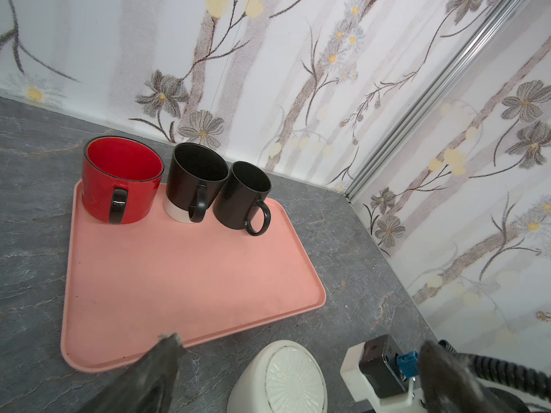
In this wrist camera shot, should the red mug at <123, 166> be moved to the right or to the left to line up with the gripper?

Right.

If the dark mug at <245, 190> were picked up and set down at the red mug at <123, 166>, which way would it have moved across the image: left or right?

Left.

If the gripper wants to steer clear of the pink tray at <204, 281>, which way should it move laterally?

Right.

To get the dark mug at <245, 190> to the pink tray at <204, 281>, which way does it have to go in the frame: down or up?

Down.

As seen in the frame, should the red mug at <123, 166> be carried up or down to reach the pink tray at <204, 281>?

Down.

